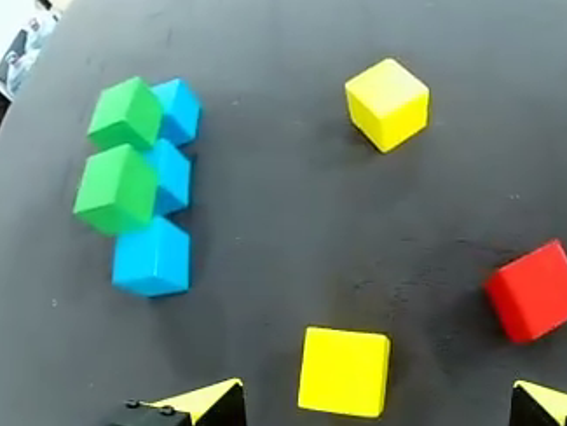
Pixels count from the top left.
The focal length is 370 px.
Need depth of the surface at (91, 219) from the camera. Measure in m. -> 0.160
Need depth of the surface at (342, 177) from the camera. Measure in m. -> 0.186
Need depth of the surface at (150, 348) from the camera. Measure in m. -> 0.182
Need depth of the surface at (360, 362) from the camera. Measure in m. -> 0.120
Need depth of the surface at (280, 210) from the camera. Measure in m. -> 0.189
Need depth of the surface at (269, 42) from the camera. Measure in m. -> 0.251
